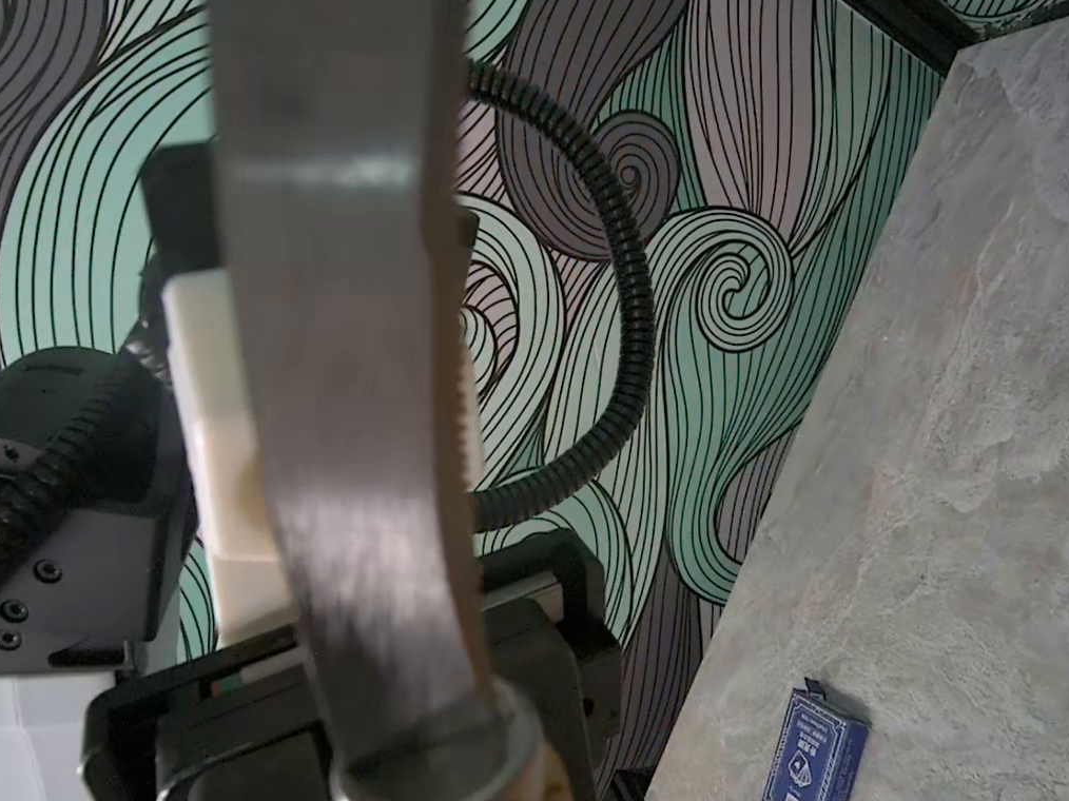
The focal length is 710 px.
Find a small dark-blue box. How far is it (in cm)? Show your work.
Pixel: (823, 738)
Edges: (775, 757), (853, 779)
Apparent size = √((853 - 775)² + (779 - 757)²) = 81 px
Actual size ≈ 5.6 cm
Distance = focal length × actual size / apparent size = 710 × 5.6 / 81 = 49.1 cm
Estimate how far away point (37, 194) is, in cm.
48.9
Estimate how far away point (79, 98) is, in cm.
48.2
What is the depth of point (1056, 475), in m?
0.440
